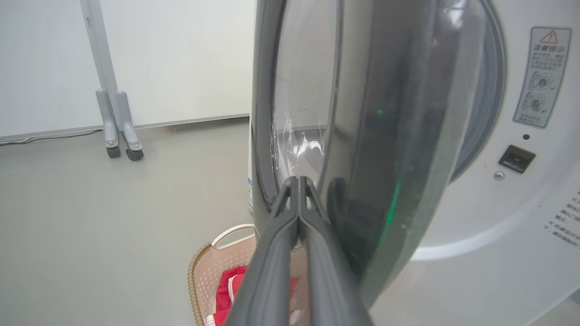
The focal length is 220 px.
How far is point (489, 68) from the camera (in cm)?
17.9
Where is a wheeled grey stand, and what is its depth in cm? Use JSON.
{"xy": [113, 130], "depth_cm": 82.3}
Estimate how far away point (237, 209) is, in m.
0.716
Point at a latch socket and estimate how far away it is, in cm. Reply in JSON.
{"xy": [517, 159], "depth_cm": 18.3}
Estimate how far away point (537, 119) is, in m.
0.167
